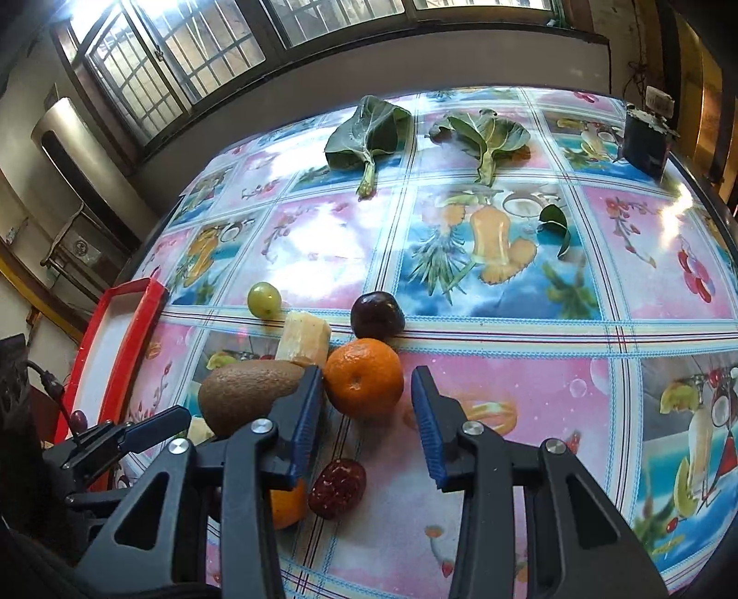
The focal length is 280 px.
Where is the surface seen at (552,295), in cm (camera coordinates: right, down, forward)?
(10.4, -0.5, 13.3)

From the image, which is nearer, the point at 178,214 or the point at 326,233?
the point at 326,233

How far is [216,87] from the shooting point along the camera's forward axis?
1.072 metres

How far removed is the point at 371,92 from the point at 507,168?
1003 mm

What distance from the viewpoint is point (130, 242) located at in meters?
1.309

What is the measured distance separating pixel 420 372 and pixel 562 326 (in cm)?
8.3

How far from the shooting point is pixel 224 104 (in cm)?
97.1

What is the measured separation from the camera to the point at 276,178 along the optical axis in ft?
1.061

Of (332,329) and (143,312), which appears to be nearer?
(332,329)

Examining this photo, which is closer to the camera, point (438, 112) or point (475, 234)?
point (475, 234)

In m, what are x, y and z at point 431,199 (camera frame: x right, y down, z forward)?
(0.051, -0.081, 0.206)

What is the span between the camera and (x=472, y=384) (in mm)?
124

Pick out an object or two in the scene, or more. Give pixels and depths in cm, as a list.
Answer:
- round orange mandarin [365,377]: 11.2 cm

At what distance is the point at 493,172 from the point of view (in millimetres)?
201

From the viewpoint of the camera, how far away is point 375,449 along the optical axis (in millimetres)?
122

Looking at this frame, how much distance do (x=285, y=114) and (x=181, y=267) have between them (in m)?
1.084

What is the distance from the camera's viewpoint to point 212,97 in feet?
3.391

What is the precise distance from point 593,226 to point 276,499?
0.245 m
